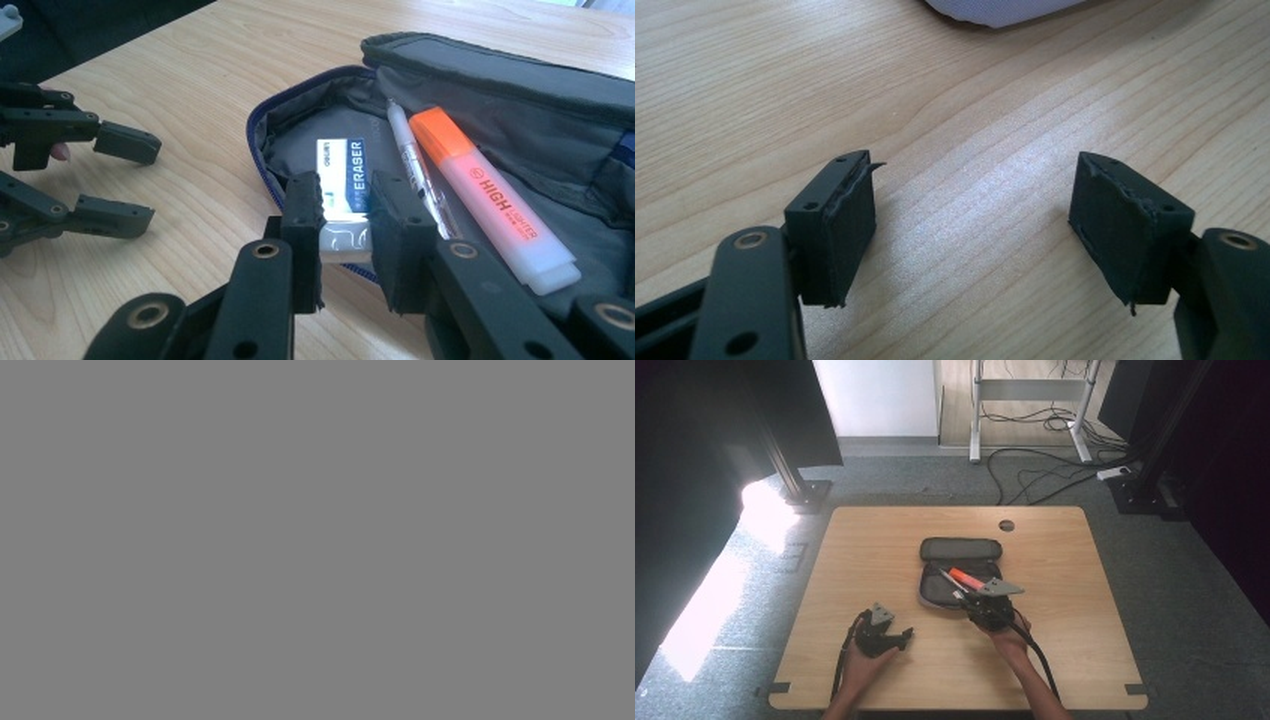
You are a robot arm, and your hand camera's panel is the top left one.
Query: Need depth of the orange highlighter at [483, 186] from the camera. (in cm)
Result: Its depth is about 17.2 centimeters.
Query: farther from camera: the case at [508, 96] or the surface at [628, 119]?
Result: The case at [508, 96] sits farther back.
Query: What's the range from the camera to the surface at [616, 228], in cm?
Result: About 16.5 centimeters from the camera.
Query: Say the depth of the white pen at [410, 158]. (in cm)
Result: The depth is 19.1 centimeters.
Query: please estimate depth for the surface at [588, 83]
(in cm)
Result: Roughly 20.6 centimeters from the viewpoint.
